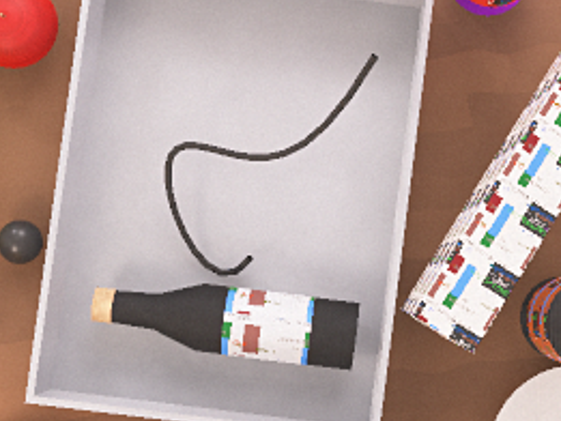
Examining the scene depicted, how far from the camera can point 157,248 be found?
1246 millimetres

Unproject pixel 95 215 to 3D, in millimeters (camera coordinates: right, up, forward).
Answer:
(-166, -5, 1249)

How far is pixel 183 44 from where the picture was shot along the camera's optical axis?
4.114ft

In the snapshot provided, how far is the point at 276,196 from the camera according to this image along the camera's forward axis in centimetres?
124.4

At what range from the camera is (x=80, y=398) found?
1.20 m

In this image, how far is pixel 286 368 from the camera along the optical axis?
4.056 ft

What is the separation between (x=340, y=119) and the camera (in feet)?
4.09

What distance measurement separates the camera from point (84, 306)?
4.086ft

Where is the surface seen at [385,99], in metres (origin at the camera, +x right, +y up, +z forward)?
(0.097, 0.102, 1.245)

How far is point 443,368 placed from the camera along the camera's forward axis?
4.050ft

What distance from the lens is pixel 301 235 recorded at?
124.2 cm
